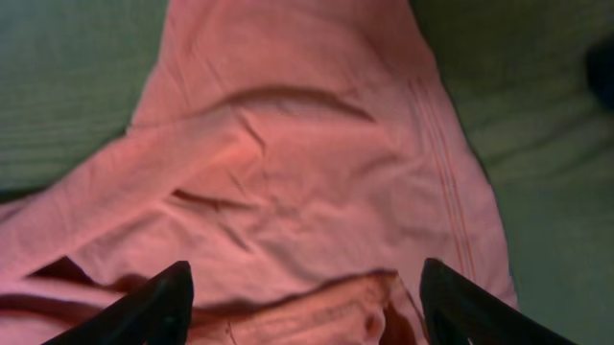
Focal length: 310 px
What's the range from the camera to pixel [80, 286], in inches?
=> Somewhere near 10.5 inches.
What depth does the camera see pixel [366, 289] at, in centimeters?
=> It's 22.8 centimeters away.
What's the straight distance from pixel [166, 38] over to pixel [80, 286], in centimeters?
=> Roughly 22.1 centimeters.
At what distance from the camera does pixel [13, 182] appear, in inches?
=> 10.6 inches, roughly.
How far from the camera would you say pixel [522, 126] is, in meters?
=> It's roughly 0.198 meters from the lens.
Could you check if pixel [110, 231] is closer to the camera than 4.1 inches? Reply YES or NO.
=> NO
